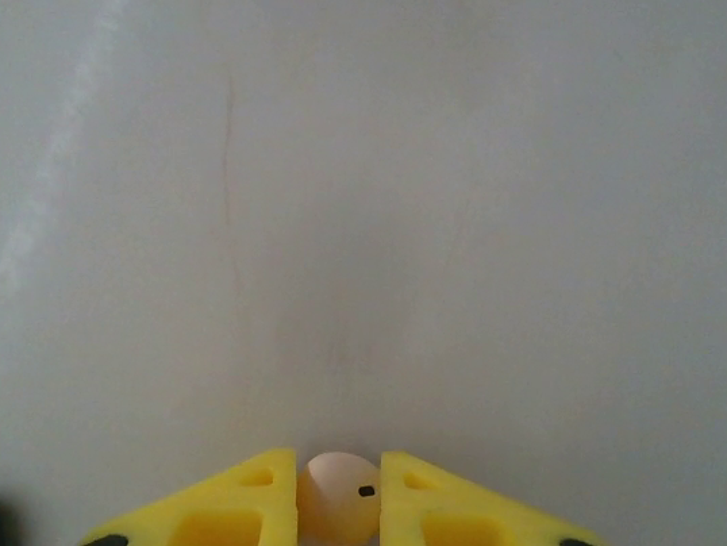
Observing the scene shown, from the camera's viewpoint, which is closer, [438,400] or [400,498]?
[400,498]

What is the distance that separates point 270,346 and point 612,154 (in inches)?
2.83

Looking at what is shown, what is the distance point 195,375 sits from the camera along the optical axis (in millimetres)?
96

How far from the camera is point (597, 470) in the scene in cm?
10.1

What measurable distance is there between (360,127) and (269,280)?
0.106ft

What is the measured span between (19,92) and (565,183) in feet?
0.333

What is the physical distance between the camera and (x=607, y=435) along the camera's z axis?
0.330 ft

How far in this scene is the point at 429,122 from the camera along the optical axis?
98 millimetres

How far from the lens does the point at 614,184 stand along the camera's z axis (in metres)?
0.100

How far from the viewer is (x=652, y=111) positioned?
10.0cm

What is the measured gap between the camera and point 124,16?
9.4 cm

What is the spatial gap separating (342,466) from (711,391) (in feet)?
0.232

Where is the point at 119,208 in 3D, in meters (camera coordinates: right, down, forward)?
(-0.045, -0.012, 0.095)

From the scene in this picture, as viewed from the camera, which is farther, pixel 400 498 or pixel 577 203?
pixel 577 203

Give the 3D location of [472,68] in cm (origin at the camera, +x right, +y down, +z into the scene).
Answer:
(2.0, -3.7, 9.8)

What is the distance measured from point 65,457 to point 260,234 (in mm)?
56

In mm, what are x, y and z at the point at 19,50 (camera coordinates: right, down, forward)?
(-63, -41, 93)

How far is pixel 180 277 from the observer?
0.314ft

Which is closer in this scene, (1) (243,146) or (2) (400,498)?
(2) (400,498)

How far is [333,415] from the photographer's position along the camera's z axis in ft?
0.320
